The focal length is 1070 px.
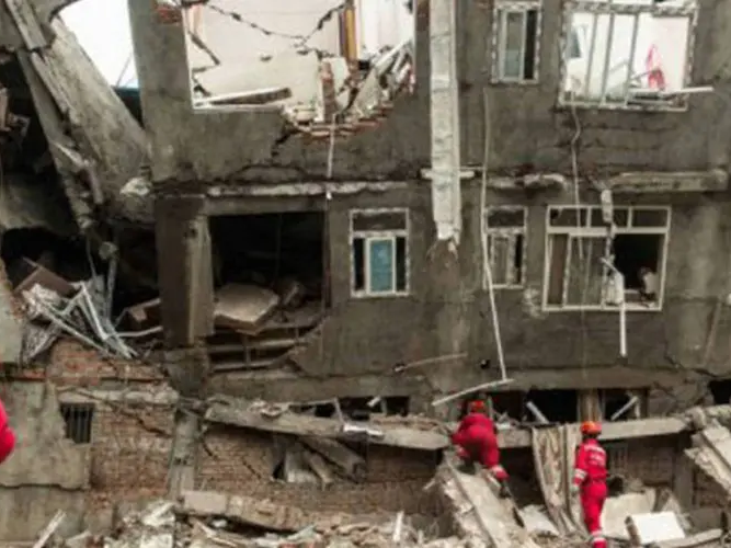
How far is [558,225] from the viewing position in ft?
46.1

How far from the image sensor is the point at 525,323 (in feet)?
47.4

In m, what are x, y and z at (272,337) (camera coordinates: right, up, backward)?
(-1.27, -0.86, -14.54)

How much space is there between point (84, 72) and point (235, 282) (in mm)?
3691

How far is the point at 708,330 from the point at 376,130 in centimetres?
545

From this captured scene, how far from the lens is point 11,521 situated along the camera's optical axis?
13.7 m

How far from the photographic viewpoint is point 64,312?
1400 cm

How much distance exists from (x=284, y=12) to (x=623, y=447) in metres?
9.69

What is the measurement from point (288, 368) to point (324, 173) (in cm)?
280

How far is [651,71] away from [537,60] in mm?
1753

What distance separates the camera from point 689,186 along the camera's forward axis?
13.7 m

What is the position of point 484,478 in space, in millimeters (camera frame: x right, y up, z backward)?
(1485, -2540, -13245)

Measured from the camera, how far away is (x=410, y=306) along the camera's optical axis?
46.6ft

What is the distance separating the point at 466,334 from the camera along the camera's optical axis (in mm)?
14442

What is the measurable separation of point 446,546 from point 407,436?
2563 millimetres

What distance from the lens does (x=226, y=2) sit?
19.1m

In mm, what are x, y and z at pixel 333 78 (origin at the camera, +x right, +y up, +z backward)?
(-437, 2693, -14703)

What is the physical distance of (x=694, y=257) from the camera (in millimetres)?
14241

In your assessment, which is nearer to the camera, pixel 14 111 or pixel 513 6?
pixel 513 6
